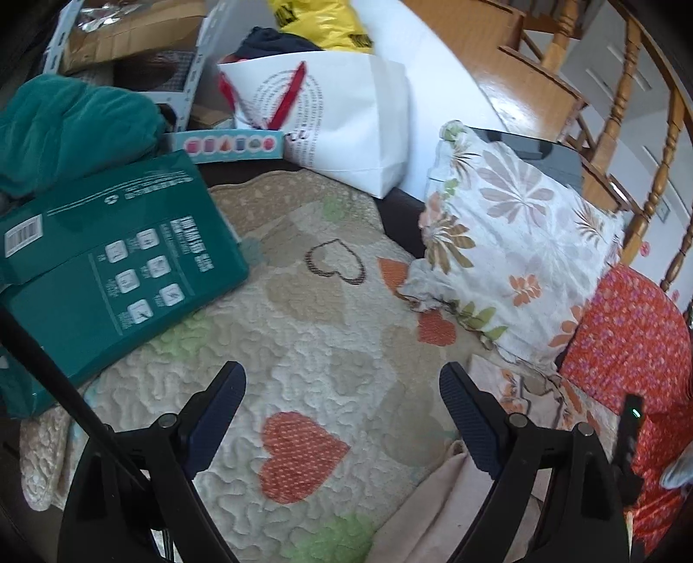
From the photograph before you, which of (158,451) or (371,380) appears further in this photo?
(371,380)

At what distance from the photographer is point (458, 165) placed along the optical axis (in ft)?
1.539

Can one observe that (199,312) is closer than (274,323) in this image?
Yes

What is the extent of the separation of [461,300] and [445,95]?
52.6cm

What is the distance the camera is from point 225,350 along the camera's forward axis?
252mm

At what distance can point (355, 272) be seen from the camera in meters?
0.446

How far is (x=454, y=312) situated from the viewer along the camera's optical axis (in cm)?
47.3

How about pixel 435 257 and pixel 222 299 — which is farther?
pixel 435 257

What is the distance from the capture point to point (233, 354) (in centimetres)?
25.4

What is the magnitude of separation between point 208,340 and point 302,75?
44.8 cm

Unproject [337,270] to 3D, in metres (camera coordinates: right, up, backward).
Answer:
(-0.011, 0.030, -0.430)

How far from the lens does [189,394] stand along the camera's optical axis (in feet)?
0.665

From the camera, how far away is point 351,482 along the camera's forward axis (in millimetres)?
205

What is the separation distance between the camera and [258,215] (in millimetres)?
406

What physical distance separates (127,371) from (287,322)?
0.195 metres

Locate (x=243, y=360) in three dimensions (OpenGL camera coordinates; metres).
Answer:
(-0.104, -0.074, -0.253)

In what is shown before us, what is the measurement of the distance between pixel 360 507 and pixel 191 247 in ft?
1.052

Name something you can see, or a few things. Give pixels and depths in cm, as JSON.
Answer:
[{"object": "floral pillow", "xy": [511, 242], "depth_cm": 42.6}, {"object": "white paper bag", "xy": [346, 121], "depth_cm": 44.6}, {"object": "teal cardboard box", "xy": [116, 267], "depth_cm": 19.0}]
